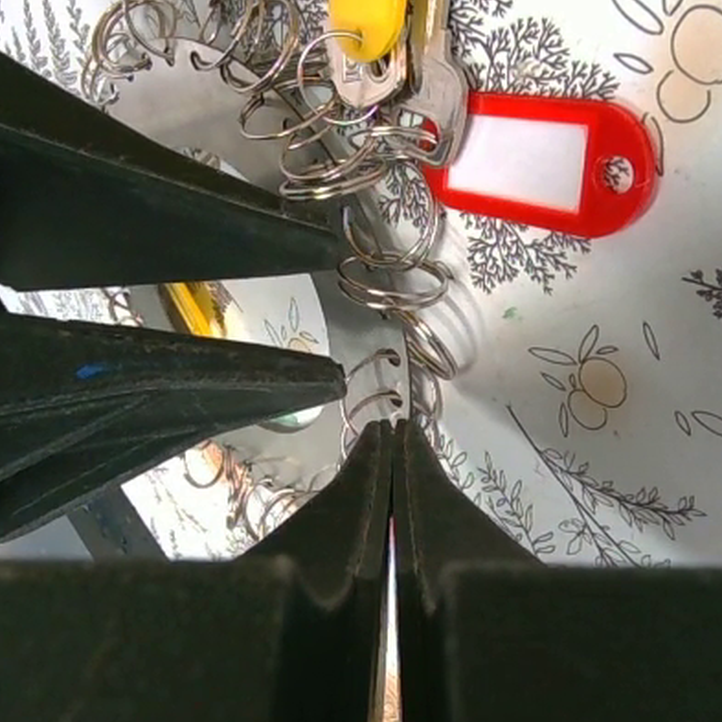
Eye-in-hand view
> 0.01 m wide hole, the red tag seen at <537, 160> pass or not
no
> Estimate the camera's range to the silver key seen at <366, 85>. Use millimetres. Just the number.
141
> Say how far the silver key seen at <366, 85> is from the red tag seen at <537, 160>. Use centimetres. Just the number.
3.9
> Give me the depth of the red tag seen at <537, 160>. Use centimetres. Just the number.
12.6
